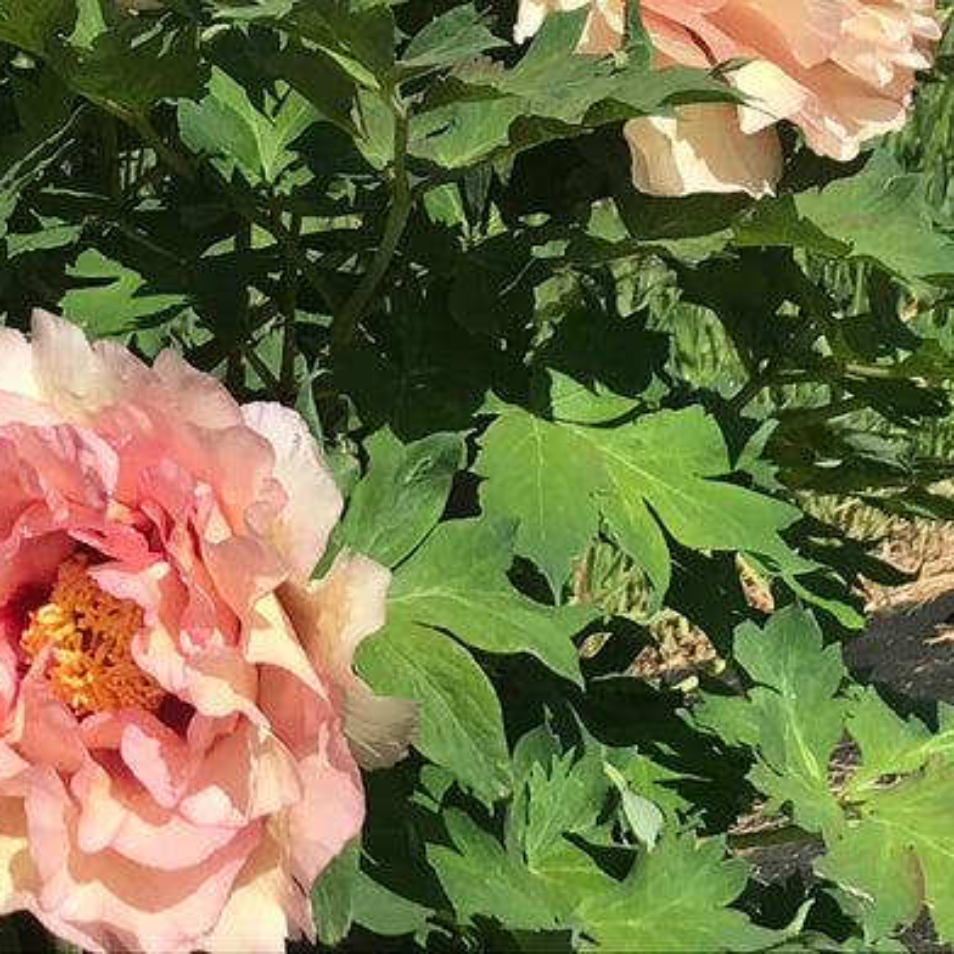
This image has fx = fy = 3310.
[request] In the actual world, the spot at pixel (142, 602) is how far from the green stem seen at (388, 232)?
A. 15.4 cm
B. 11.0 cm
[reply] A
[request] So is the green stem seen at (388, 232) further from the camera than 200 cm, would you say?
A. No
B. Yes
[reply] A
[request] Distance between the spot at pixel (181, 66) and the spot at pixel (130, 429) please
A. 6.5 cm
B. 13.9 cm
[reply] B
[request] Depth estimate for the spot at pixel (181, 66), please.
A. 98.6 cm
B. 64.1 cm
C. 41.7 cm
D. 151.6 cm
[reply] A
